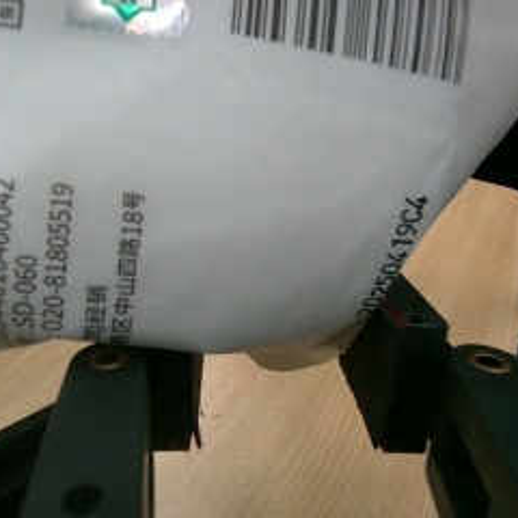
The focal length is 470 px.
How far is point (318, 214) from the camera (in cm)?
6.0
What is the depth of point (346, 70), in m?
0.06
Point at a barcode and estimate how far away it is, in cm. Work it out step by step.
Location: (404, 35)
Endpoints: (275, 42), (465, 42)
Size in pixels = 465 - 275 = 190 px
Physical size ≈ 2.3 cm
Distance from the camera = focal length * physical size / size in pixels = 470 * 2.3 / 190 = 5.7 cm
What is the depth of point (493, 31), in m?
0.06
